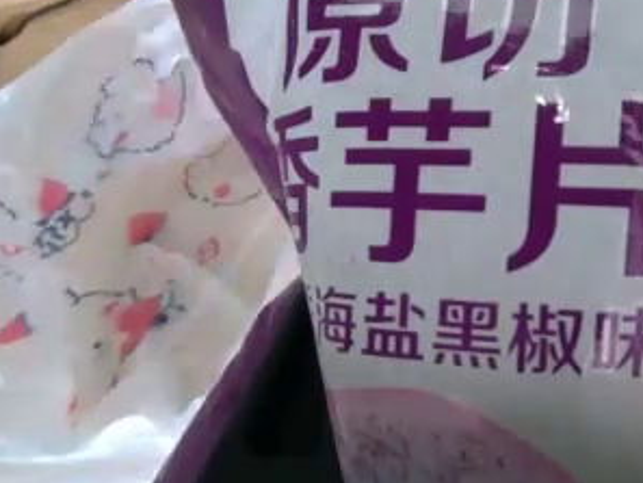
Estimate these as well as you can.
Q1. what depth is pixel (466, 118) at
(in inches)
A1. 2.7 in

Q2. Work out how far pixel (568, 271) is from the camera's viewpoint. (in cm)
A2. 6.5 cm

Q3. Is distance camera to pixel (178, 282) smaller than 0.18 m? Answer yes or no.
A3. no

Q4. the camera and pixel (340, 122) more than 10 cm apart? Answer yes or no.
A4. no

